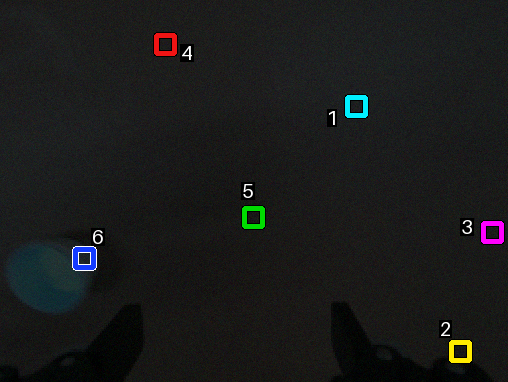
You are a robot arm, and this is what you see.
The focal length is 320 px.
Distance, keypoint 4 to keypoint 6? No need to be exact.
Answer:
36 centimetres
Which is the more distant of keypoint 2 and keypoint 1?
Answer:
keypoint 2
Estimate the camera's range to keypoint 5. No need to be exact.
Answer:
51 centimetres
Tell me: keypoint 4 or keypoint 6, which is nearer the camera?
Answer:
keypoint 4
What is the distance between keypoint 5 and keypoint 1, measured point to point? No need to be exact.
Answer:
23 centimetres
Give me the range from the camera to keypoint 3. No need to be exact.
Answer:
48 centimetres
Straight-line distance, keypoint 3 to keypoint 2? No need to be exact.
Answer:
22 centimetres
